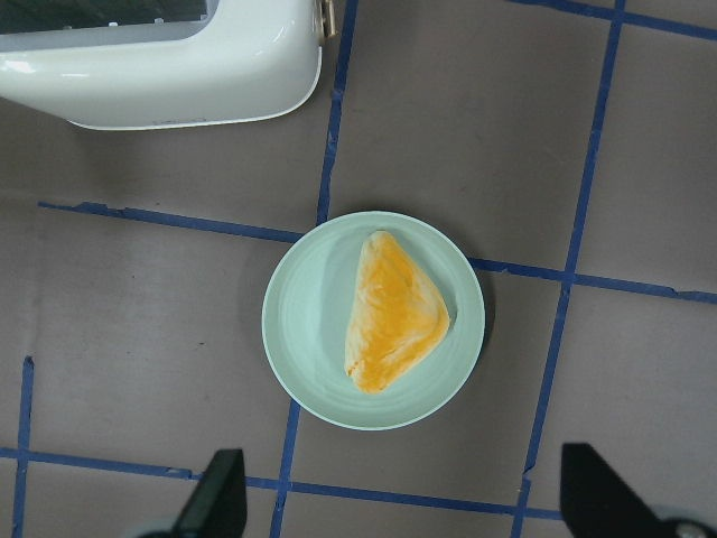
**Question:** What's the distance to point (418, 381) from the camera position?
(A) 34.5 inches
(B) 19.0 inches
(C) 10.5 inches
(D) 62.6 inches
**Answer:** B

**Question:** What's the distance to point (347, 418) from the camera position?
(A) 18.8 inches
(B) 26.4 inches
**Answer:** A

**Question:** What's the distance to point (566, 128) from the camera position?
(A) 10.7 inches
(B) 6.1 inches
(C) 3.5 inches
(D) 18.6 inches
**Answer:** D

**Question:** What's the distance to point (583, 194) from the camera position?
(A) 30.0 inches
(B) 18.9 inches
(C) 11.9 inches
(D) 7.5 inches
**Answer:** B

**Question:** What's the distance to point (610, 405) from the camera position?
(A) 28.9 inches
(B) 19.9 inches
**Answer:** B

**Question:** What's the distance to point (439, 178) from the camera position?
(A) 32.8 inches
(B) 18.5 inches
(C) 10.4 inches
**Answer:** B

